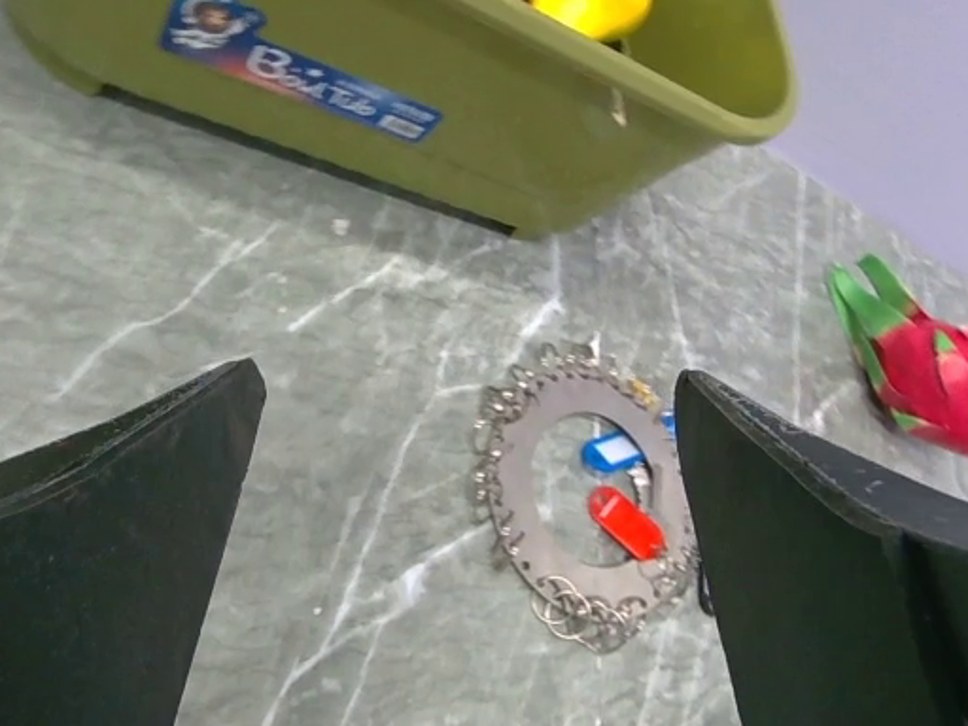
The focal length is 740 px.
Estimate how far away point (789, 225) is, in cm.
67.8
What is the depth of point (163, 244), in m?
0.34
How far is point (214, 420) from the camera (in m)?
0.12
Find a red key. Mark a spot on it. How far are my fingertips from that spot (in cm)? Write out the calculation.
Where the fingertips would meet: pixel (463, 380), depth: about 14.9 cm
Red key: pixel (611, 509), depth: about 41.8 cm
Ahead = object depth - fingertip depth = 41.8 - 14.9 = 26.9 cm
Right of the fingertips: about 7.3 cm
Down from the fingertips: about 10.5 cm
Straight-line distance = sqrt(ahead^2 + right^2 + down^2) = sqrt(26.9^2 + 7.3^2 + 10.5^2) = 29.8 cm
